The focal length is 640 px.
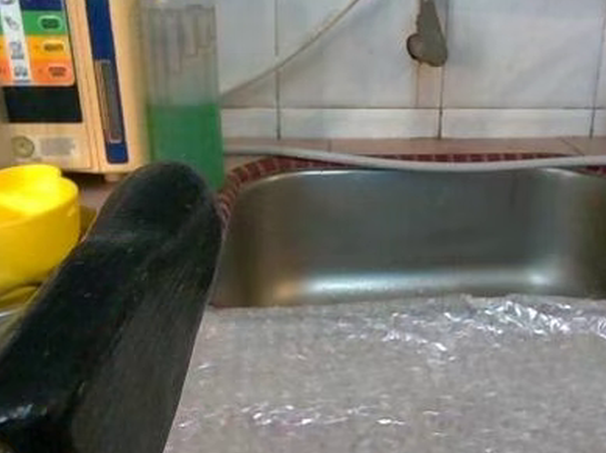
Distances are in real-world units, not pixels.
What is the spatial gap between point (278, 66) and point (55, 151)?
253mm

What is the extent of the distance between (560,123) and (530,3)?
0.149 metres

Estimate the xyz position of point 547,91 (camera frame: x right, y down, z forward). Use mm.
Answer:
(288, -160, 702)

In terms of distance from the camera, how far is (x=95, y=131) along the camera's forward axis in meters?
0.537

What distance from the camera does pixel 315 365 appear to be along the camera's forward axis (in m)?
0.300

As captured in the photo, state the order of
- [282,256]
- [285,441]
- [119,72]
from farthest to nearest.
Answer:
1. [282,256]
2. [119,72]
3. [285,441]

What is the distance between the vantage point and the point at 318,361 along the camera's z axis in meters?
0.301

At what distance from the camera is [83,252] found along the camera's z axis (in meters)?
0.074

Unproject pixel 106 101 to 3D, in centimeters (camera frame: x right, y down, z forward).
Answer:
(-16.1, -10.4, 52.7)

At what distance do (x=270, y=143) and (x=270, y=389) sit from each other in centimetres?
44.7

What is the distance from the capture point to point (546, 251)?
66.9 centimetres

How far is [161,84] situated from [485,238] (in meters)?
0.378

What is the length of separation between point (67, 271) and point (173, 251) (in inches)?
0.51

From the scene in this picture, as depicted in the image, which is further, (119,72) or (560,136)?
(560,136)

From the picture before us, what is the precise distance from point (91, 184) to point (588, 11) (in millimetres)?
560

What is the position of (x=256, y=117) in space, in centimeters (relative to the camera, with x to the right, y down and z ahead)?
(-5.3, -12.5, 71.3)

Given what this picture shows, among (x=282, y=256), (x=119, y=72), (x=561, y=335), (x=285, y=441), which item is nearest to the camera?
(x=285, y=441)

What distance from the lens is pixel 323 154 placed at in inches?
25.59

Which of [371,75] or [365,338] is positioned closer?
[365,338]

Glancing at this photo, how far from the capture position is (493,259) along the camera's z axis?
68.7 centimetres

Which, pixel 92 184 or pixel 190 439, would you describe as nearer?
pixel 190 439

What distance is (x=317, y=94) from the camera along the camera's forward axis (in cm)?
70.3

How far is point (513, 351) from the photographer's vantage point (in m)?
0.296
